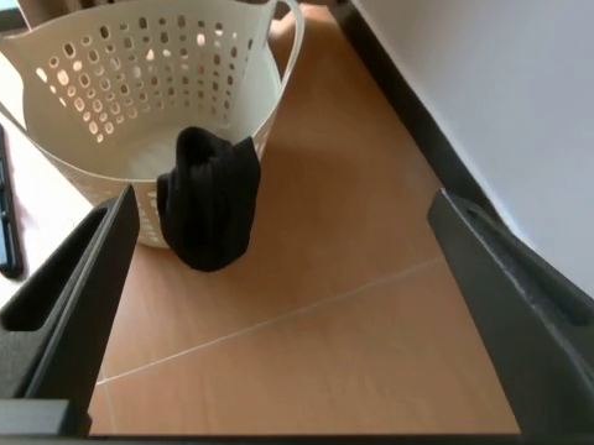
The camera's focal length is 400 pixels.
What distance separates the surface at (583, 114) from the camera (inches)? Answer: 26.1 in
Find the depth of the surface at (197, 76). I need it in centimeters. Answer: 79.0 cm
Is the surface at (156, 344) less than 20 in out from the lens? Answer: no
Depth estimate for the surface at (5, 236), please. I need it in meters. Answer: 0.721 m
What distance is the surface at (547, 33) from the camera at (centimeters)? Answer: 67.4 cm
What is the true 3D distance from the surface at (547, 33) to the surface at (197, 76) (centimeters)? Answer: 61.0 cm
